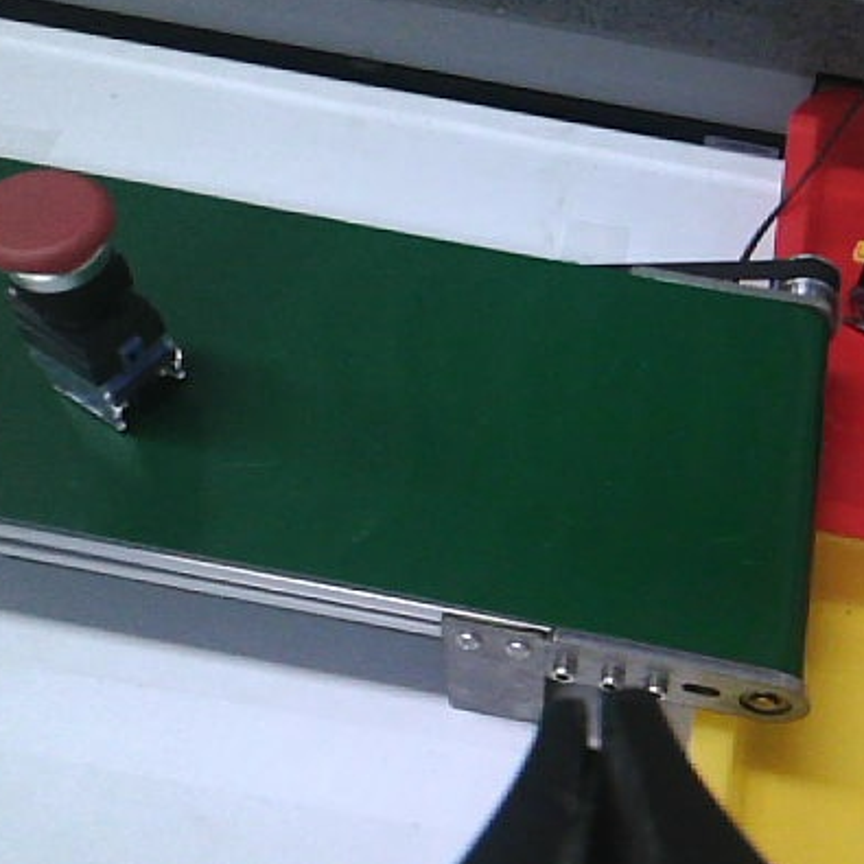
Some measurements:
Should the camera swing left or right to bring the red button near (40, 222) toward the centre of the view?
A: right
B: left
B: left
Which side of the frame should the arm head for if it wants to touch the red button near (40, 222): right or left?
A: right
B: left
B: left
